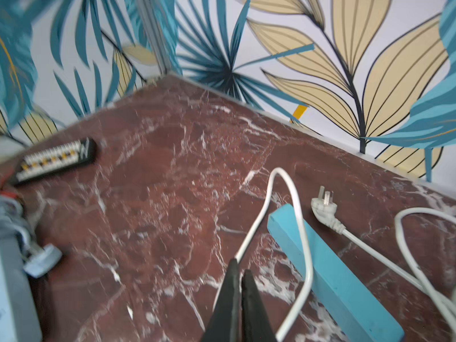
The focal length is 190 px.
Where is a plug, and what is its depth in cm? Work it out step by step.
Location: (324, 208)
Edges: (315, 216), (336, 207)
Size in pixels = √((336 − 315)² + (216 − 207)²) = 23 px
True size ≈ 3.1 cm
Depth = focal length × true size ÷ size in pixels = 190 × 3.1 ÷ 23 = 25.6 cm
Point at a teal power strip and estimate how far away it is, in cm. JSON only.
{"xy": [366, 322], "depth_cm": 17.8}
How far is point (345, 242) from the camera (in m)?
0.271
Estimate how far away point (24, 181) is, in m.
0.368
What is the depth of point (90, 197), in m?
0.350
